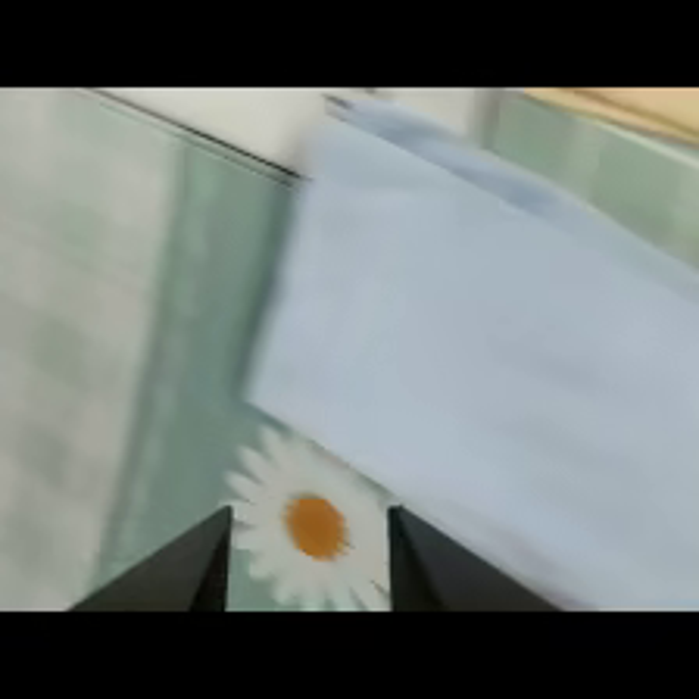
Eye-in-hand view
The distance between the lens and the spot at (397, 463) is 0.43 metres.
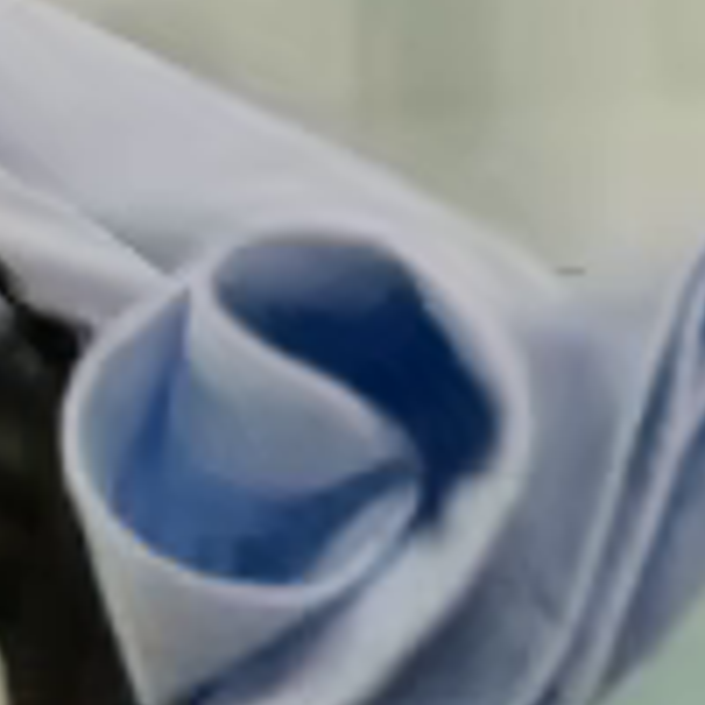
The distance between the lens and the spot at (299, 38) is 0.44 metres.
